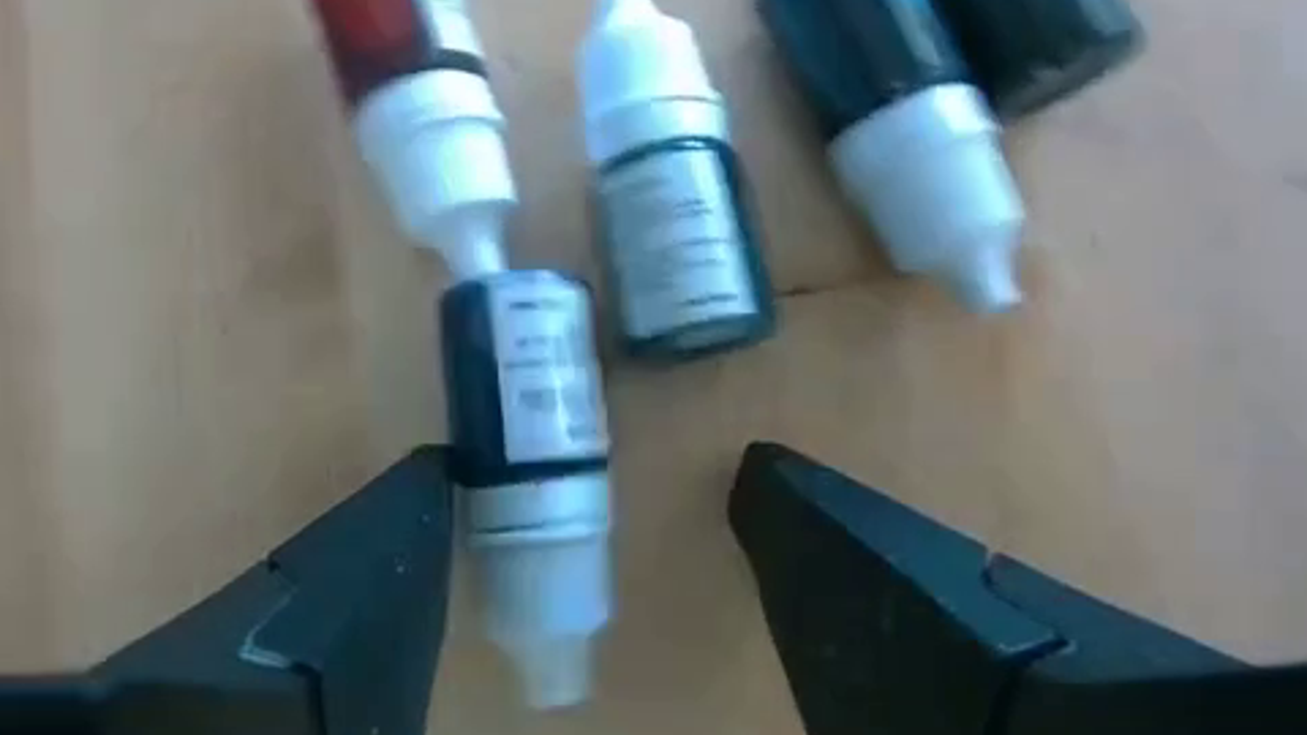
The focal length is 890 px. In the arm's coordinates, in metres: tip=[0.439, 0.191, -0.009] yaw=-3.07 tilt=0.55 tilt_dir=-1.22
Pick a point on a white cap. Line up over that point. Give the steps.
White cap: pixel (545, 581)
Spot straight below the gripper: (624, 494)
Offset right in the image ≈ -0.007 m
Offset up in the image ≈ -0.009 m
Image right, in the arm's axes = (cos(yaw), sin(yaw)) = (cos(-3.07), sin(-3.07)) = (-0.997, -0.072)
Image up, in the arm's axes = (-sin(yaw), cos(yaw)) = (0.072, -0.997)
Move = offset right × image right + offset up × image up = -0.007 × (-0.997, -0.072) + (-0.009) × (0.072, -0.997) = (0.006, 0.009) m
New position = tip + move = (0.439, 0.191) + (0.006, 0.009) = (0.445, 0.200) m
Distance to move = √(0.006² + 0.009²) = 0.011 m
Lined up before the move (within 0.02 m)? 0.011 < 0.02, so yes
